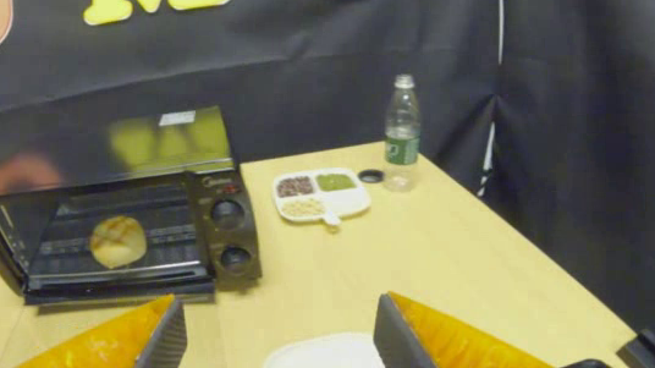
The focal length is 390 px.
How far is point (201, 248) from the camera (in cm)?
46.2
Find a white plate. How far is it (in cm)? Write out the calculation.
Pixel: (347, 202)
Opposite edges: (275, 203), (366, 192)
Size in pixels = √((366 − 275)² + (203 − 192)²) = 92 px
Real size ≈ 15.4 cm
Depth = focal length × real size ÷ size in pixels = 390 × 15.4 ÷ 92 = 65.3 cm
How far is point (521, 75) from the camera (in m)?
0.891
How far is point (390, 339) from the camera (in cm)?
11.7
